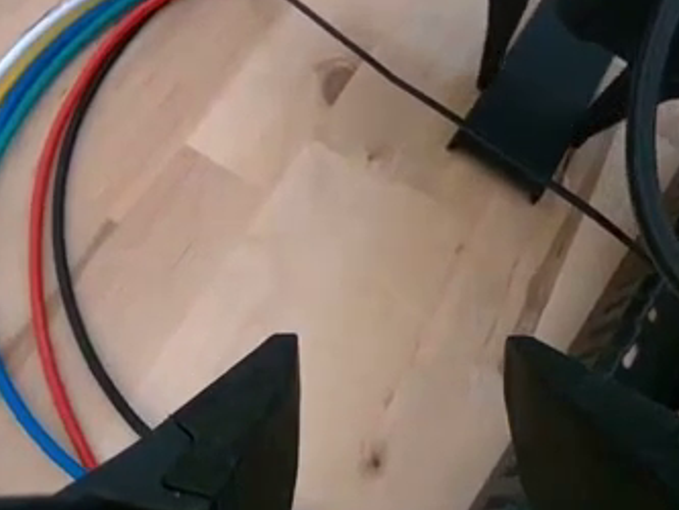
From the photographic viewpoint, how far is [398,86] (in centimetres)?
32.6

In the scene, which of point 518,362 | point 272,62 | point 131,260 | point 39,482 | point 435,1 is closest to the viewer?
point 518,362

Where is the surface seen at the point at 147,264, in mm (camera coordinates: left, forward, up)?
(77, 267, -4)

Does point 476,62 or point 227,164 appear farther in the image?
point 476,62

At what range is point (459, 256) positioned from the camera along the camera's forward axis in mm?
300

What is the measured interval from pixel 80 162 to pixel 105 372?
0.296 feet

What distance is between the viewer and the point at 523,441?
0.094 m

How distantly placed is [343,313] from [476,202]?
0.284 feet

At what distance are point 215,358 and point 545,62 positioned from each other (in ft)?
0.735

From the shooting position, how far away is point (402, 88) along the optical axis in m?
0.326

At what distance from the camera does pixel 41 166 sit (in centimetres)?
27.1

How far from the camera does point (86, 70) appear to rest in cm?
28.9

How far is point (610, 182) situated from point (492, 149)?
0.227 ft

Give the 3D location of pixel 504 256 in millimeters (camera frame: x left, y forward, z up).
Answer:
(-76, 305, 0)

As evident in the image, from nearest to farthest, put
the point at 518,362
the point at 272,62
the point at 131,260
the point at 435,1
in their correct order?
the point at 518,362 < the point at 131,260 < the point at 272,62 < the point at 435,1

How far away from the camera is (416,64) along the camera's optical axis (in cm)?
33.4

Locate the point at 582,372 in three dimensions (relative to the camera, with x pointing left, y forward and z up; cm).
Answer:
(-3.3, 9.0, -1.6)

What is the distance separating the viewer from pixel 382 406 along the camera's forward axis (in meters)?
0.267

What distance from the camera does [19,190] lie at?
0.267 metres

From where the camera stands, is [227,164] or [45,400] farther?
[227,164]

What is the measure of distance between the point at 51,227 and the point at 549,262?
21.9 cm

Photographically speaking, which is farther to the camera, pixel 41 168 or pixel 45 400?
pixel 41 168

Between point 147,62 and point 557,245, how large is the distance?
0.209 m
